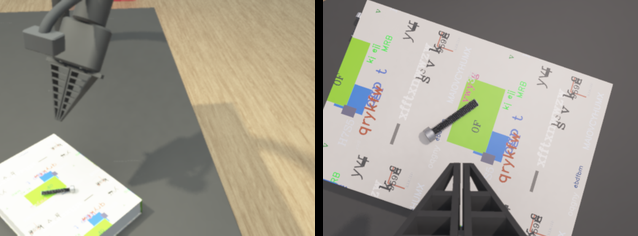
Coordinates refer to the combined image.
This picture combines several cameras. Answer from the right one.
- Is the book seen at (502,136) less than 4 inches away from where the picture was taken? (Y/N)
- N
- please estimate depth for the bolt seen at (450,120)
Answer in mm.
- That's 237 millimeters.
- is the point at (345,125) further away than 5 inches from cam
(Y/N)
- Y
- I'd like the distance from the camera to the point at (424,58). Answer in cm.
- The camera is 24.8 centimeters from the point at (424,58).
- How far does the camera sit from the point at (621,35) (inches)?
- 12.3 inches or so.
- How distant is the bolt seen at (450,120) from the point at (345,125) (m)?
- 0.090 meters or so.
